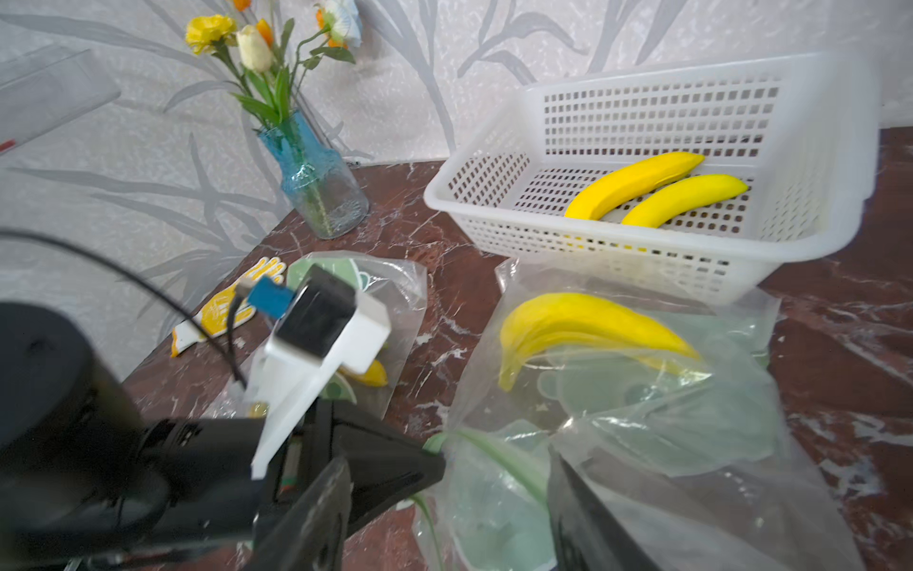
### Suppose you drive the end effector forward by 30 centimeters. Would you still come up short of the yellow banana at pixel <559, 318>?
no

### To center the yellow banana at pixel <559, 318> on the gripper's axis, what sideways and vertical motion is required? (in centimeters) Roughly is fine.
right 9 centimeters and down 5 centimeters

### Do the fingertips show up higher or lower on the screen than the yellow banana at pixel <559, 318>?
lower

